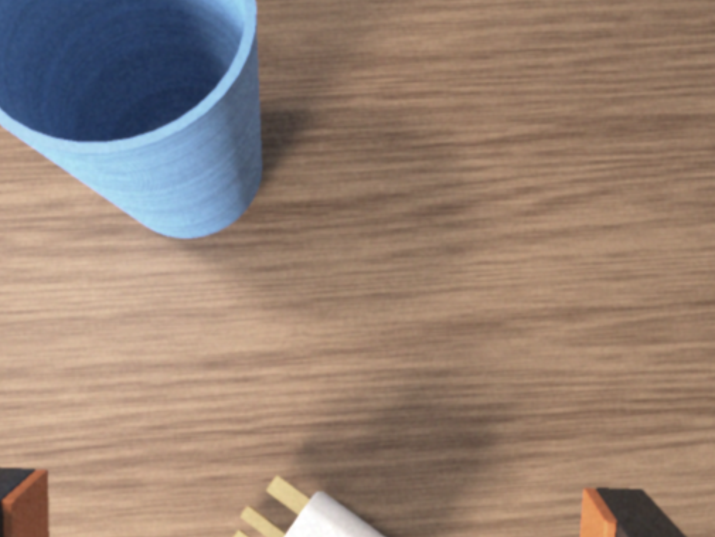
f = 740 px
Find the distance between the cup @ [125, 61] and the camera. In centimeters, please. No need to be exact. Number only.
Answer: 28
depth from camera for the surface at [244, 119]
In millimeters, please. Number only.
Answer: 232
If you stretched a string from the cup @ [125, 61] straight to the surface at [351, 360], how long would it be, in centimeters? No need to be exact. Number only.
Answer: 14
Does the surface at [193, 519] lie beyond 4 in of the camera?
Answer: Yes
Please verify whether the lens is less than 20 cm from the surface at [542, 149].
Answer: No
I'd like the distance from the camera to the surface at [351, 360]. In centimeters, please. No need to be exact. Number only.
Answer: 28
